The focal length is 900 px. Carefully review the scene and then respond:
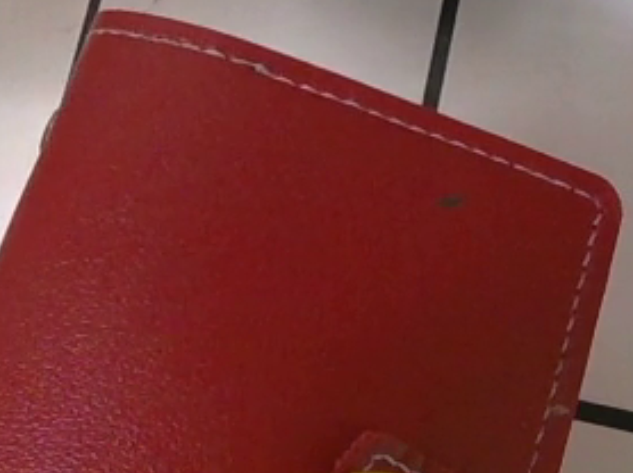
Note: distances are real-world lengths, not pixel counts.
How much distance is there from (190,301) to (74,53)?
157 millimetres

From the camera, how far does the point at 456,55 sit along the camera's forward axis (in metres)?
0.201

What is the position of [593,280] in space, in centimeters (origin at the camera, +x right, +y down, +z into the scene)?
(3.4, 0.5, 11.1)

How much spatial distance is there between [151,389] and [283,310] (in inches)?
0.69

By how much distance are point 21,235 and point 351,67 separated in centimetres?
11.8

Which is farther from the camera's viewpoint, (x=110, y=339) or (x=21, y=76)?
(x=21, y=76)

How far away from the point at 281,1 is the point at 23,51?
0.078 m

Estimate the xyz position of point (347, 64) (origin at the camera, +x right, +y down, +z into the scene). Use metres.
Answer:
(0.007, -0.041, 0.211)

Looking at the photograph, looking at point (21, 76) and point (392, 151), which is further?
point (21, 76)

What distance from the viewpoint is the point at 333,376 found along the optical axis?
0.343 ft

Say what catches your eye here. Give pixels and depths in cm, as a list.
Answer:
- wallet (278, 371): 10.4 cm

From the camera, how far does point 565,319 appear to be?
0.110 m

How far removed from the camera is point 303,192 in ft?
0.353

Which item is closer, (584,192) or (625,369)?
(584,192)

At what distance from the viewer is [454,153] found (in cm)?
11.0

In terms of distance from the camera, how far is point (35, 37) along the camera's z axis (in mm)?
249

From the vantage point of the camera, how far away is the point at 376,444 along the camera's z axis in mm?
102

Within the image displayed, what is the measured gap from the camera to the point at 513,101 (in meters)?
0.195
